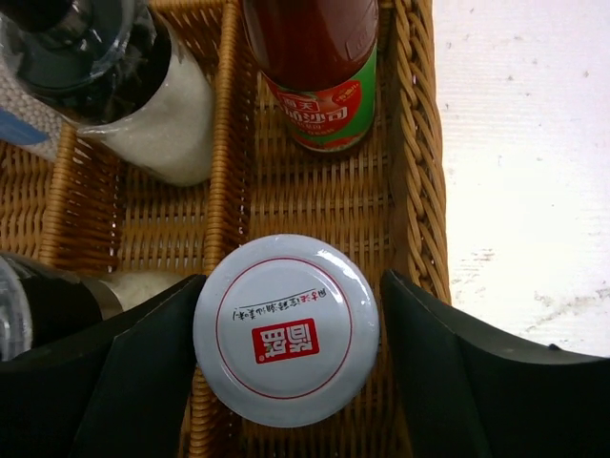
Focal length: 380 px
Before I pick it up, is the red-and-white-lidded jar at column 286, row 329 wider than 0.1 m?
no

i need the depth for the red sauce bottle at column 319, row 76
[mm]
147

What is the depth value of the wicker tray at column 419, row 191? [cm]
17.1

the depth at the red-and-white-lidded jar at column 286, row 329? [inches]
4.4

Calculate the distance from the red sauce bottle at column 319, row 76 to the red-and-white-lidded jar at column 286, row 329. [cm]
9.7

